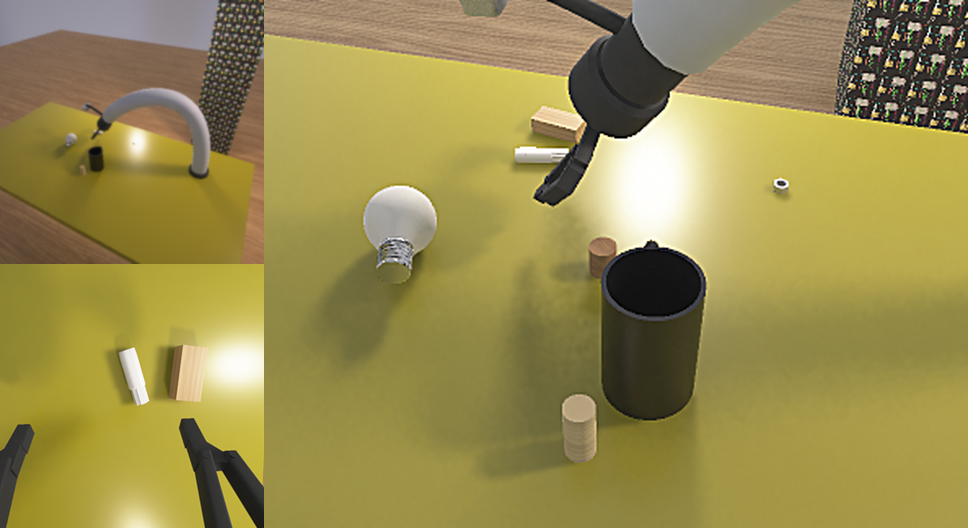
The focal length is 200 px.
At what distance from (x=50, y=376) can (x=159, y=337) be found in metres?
0.10

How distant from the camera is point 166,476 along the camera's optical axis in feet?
0.69

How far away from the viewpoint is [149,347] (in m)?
0.19

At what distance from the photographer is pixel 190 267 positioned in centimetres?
18.8

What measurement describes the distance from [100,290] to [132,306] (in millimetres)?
30

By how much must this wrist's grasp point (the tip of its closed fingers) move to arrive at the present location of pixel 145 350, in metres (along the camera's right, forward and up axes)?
(0.031, 0.047, 0.062)

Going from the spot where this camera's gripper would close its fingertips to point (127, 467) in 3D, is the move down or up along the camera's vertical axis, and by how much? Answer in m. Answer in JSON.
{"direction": "down", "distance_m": 0.048}

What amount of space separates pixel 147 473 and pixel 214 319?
6.40 inches

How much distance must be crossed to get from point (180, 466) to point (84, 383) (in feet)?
0.42

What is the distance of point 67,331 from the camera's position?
6.47 inches

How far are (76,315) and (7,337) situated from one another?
0.186ft

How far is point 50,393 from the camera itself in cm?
16.7

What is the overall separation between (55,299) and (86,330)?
34 mm

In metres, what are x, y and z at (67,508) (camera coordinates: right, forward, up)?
(-0.060, 0.184, -0.104)

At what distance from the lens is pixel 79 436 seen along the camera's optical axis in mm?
178

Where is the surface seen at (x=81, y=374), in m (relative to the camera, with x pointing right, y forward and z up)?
(-0.044, 0.172, 0.018)

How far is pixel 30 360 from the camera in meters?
0.16

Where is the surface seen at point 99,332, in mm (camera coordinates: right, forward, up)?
(-28, 172, 54)

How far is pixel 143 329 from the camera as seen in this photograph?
0.18 meters

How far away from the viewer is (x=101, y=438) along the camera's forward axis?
0.18m
